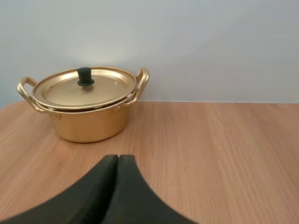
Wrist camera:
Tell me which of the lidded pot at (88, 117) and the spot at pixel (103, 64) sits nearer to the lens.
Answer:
lidded pot at (88, 117)
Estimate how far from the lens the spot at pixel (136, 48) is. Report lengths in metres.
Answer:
0.452
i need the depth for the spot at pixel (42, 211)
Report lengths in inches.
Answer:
2.6
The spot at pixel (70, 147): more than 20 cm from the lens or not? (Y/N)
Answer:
Y
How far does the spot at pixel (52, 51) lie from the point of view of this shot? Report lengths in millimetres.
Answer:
467
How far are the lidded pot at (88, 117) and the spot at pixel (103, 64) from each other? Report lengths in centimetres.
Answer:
16.2
